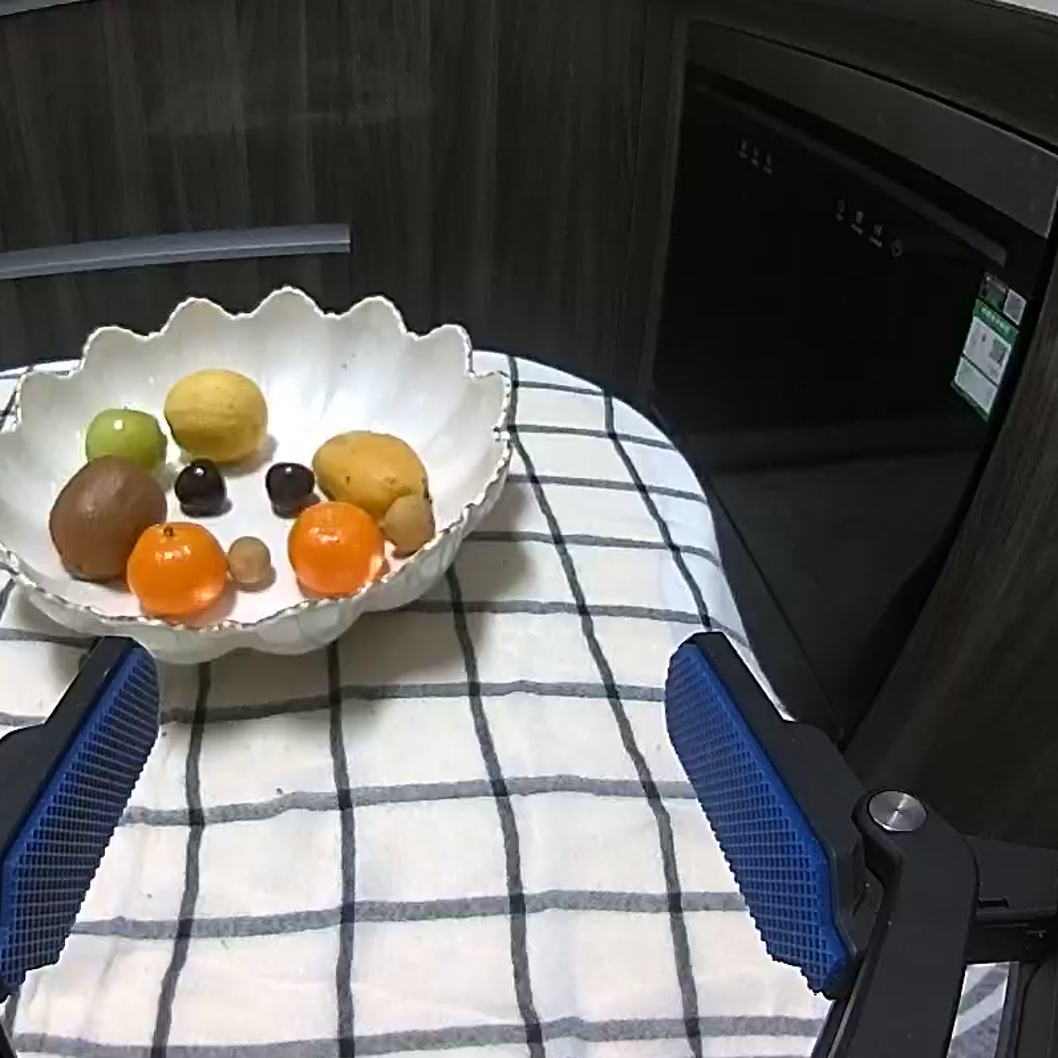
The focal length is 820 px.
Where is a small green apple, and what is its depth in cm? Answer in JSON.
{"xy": [125, 437], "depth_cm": 43.5}
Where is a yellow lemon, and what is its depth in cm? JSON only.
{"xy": [214, 417], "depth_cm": 45.1}
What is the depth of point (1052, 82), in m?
0.33
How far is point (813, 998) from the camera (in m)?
0.21
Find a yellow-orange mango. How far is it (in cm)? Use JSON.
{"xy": [371, 474], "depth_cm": 41.6}
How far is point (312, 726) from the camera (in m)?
0.34
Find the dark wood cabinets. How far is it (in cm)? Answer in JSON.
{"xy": [161, 109], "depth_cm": 88.4}
